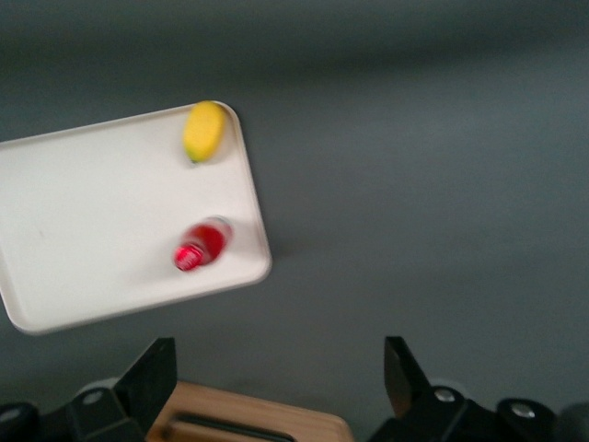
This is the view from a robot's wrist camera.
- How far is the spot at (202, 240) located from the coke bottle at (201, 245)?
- 20mm
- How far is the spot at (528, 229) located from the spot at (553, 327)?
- 178mm
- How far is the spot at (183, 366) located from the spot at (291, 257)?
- 232mm
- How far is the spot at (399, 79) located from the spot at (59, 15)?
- 474mm
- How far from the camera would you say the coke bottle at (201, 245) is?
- 408mm
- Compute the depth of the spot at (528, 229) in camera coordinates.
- 571mm
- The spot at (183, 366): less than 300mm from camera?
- Nope
